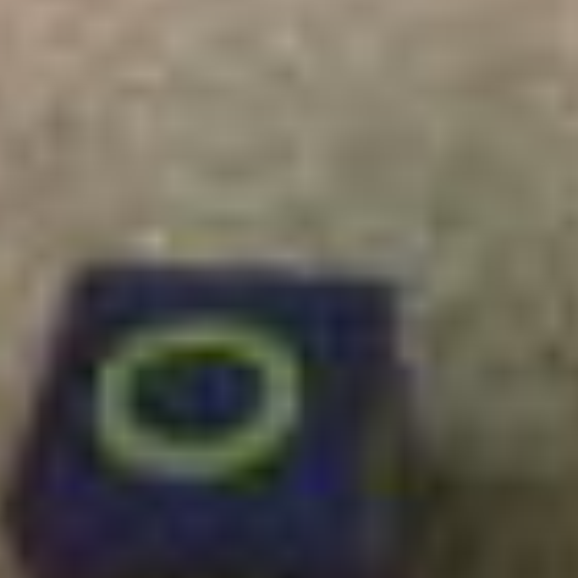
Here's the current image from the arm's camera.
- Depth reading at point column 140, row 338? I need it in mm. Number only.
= 182
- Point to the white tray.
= Not in frame.
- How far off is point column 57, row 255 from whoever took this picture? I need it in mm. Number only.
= 234
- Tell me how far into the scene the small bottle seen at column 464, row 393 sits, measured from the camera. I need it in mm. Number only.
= Not in the image.
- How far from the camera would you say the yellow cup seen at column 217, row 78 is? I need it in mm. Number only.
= Not in the image.
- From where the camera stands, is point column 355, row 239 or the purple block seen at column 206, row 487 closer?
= purple block seen at column 206, row 487
